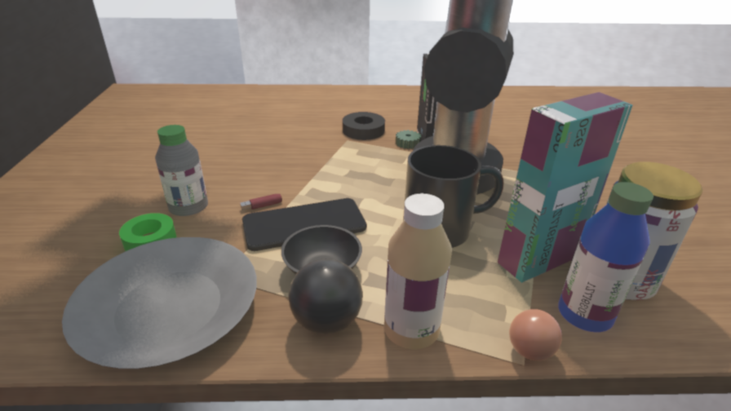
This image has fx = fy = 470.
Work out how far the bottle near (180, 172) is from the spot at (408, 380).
~349 millimeters
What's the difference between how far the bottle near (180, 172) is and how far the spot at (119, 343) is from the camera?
~142 millimeters
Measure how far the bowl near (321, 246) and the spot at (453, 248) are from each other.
~150 millimeters
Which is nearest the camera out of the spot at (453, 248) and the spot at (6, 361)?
The spot at (6, 361)
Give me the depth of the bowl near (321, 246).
~525 millimeters
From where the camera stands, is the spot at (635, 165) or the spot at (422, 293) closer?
The spot at (422, 293)
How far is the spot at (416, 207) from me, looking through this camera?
~361 millimeters
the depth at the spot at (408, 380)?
~397 millimeters
